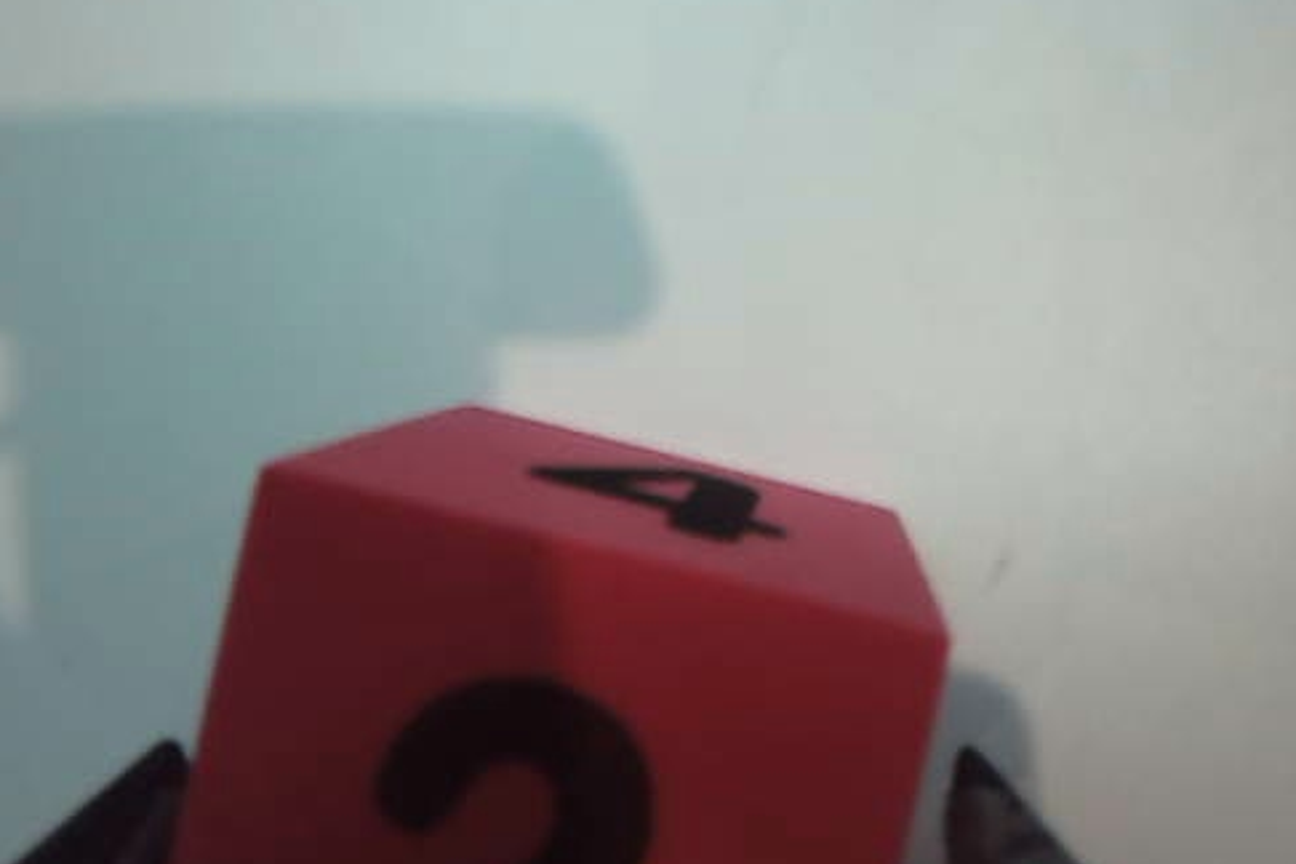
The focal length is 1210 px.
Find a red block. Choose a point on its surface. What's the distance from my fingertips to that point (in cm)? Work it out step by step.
Where the fingertips would meet: at (563, 792), depth ≈ 9.5 cm
Red block: at (556, 684), depth ≈ 8.4 cm
Forward = object depth - fingertip depth = 8.4 - 9.5 = -1.1 cm
Right of the fingertips ≈ 0.1 cm
Down from the fingertips ≈ -1.2 cm
Total distance = √(forward² + right² + down²) = √((-1.1)² + 0.1² + (-1.2)²) = 1.6 cm
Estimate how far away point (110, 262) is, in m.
0.142
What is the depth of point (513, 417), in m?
0.134
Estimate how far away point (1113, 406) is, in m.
0.130
